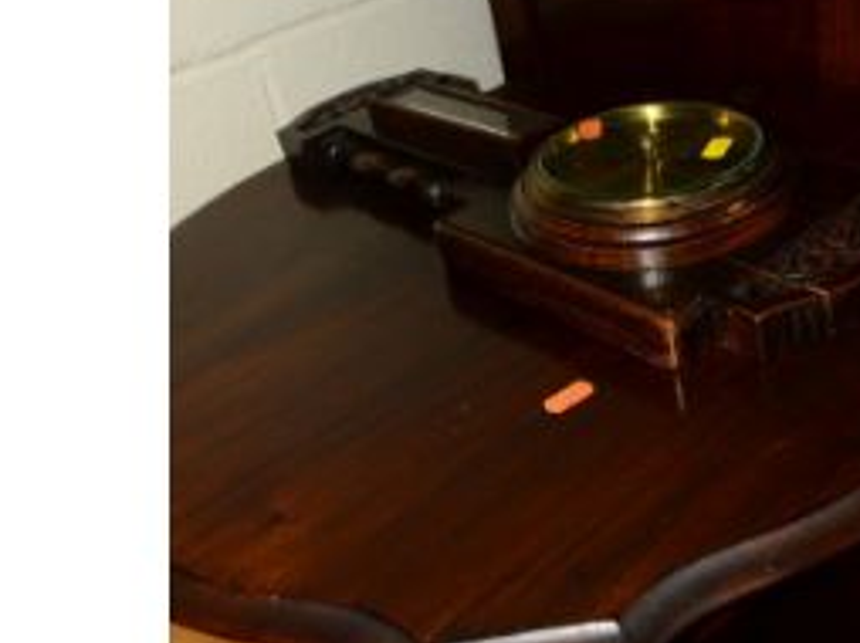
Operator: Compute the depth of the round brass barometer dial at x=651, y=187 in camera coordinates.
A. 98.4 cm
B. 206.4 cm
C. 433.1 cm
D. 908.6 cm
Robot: A
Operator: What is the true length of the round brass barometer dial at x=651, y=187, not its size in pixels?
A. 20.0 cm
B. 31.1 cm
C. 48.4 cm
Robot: A
